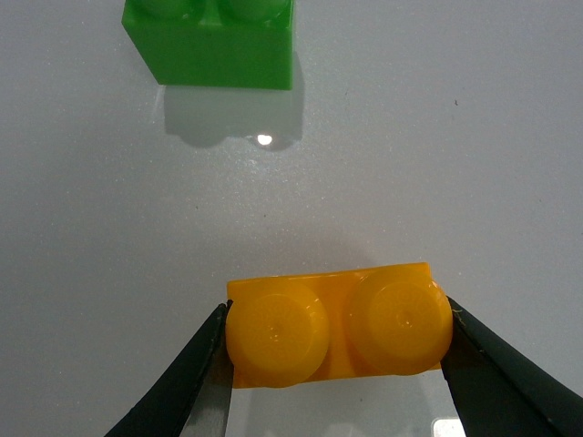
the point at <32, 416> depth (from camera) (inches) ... 5.5
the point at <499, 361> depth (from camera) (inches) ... 2.9
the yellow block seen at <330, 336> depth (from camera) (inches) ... 3.8
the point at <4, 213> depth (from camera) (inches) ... 6.2
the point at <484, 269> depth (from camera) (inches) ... 6.0
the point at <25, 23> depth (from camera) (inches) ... 7.0
